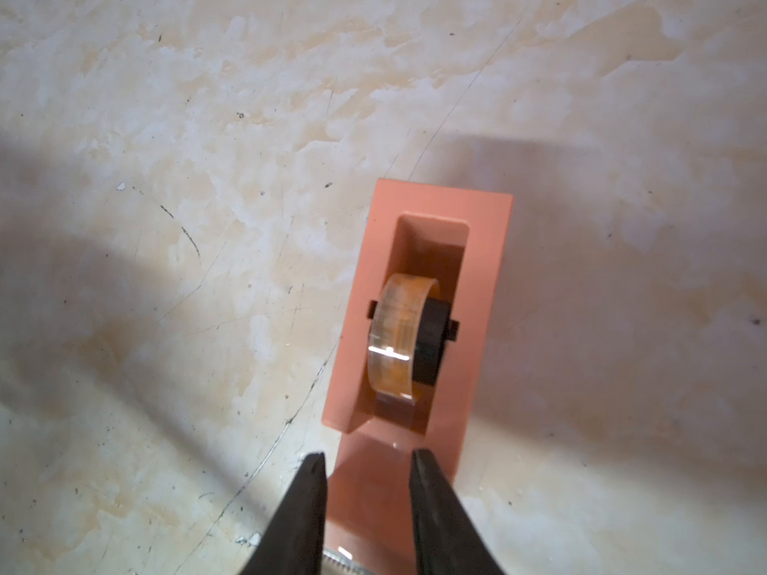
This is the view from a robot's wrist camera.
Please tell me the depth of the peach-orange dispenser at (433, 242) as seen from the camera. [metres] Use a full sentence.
From the viewpoint of this photo, the peach-orange dispenser at (433, 242) is 0.117 metres away.

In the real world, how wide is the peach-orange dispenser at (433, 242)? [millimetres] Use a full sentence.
The peach-orange dispenser at (433, 242) has a width of 44 millimetres.

